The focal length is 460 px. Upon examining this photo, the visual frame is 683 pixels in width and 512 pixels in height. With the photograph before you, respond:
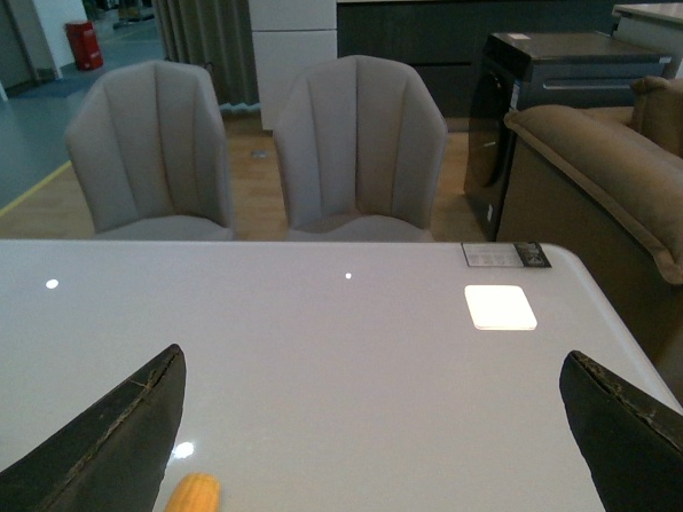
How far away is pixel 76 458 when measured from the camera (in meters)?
0.07

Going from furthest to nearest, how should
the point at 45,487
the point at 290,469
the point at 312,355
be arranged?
the point at 312,355, the point at 290,469, the point at 45,487

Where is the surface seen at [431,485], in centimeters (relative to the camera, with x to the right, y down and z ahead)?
(8.8, 22.5, 44.4)

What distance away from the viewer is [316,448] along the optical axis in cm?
47.6

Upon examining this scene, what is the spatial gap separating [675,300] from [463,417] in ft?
2.31

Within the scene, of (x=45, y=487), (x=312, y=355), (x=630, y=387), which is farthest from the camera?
(x=312, y=355)

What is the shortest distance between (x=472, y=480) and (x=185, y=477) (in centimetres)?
27.6

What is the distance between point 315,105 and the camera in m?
1.14

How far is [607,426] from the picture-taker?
0.09 m

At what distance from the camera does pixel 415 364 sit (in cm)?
58.5

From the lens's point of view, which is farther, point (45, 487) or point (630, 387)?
point (630, 387)

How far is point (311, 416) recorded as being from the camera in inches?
20.14

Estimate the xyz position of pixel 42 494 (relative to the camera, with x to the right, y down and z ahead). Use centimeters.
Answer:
(-4.0, 3.2, 5.9)

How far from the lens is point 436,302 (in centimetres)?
69.4

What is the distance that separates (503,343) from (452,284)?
0.458ft

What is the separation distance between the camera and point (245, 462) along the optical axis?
0.46 m

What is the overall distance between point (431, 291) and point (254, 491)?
40.2 centimetres

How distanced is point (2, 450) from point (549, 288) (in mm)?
748

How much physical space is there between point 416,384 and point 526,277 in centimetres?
31.0

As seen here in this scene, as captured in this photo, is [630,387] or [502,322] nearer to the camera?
[630,387]

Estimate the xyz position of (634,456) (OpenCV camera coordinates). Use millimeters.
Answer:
(51, 35, 79)

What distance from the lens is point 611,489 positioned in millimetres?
84

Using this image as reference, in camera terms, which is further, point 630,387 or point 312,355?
point 312,355
